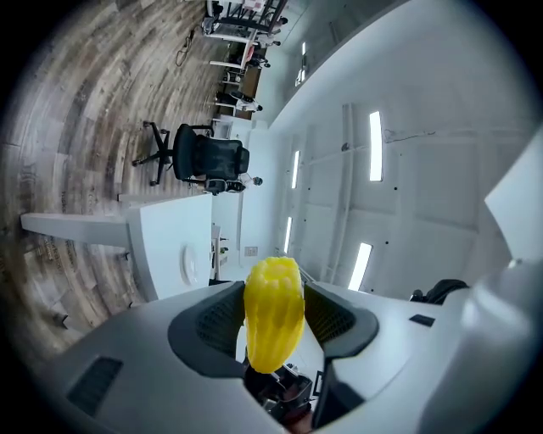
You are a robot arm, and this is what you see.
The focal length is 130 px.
Check whether the surface at [218, 129] lies at a greater depth than the white table @ [165, 242]. True or false?
True
Let me know the depth of the surface at [392, 188]. Use a full sentence.
Judging by eye, the surface at [392, 188] is 196 cm from the camera.
So how much further back is the surface at [297, 230] than the surface at [354, 190], then? Use a full sentence.
The front-to-back separation from the surface at [354, 190] back to the surface at [297, 230] is 163 cm.
Estimate the true distance between the surface at [218, 129] and the white table @ [165, 242]. Use a full sentence.
The distance separating the surface at [218, 129] and the white table @ [165, 242] is roughly 550 cm.
The surface at [297, 230] to the surface at [315, 156], how far? Use a full sentence.
Measured in 3D, the distance from the surface at [297, 230] to the surface at [315, 156] is 263 cm.
How far away from the viewer does the surface at [315, 156] sit? Use a full sentence.
The distance between the lens and the surface at [315, 156] is 396 cm.
For this image, determine the depth of the surface at [166, 137]. Use a full sentence.
The depth at the surface at [166, 137] is 106 cm.
how far between the surface at [166, 137] and the surface at [392, 188]
Use a full sentence.
As the crow flies, the surface at [166, 137] to the surface at [392, 188] is 368 cm.
